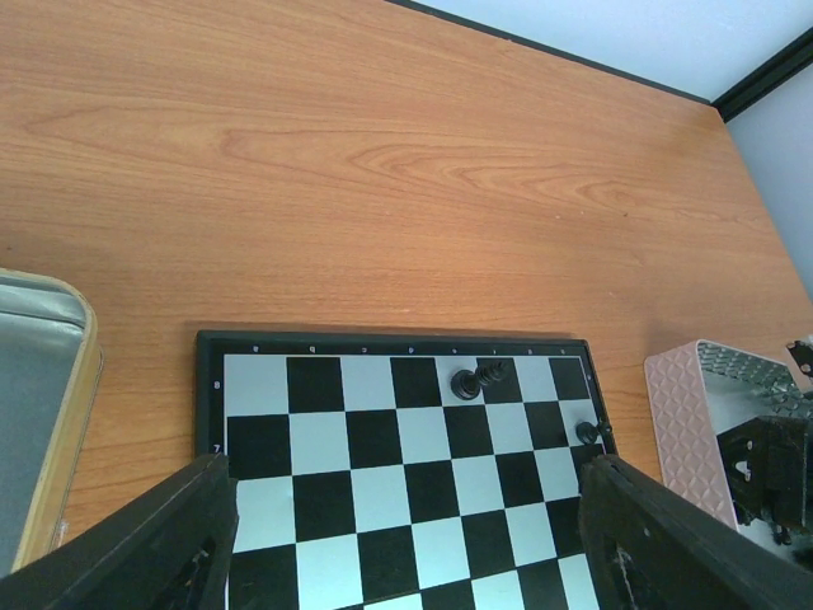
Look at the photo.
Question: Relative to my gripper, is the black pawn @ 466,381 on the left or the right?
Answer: right

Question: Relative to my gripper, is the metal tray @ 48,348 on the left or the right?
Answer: left

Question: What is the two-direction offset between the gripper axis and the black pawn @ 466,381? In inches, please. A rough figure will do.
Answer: right by 1 in, down by 4 in

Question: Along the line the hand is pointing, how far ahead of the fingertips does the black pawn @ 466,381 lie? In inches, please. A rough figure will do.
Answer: roughly 7 in

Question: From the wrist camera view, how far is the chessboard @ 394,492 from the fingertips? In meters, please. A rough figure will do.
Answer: roughly 0.19 m

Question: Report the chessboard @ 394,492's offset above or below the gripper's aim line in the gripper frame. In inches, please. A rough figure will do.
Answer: down by 5 in

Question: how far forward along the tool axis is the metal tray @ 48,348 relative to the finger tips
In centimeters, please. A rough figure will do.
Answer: roughly 14 cm

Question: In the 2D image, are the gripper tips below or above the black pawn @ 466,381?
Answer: below

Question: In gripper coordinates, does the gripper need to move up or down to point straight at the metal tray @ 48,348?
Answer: down

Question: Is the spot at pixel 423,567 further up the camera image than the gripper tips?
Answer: no

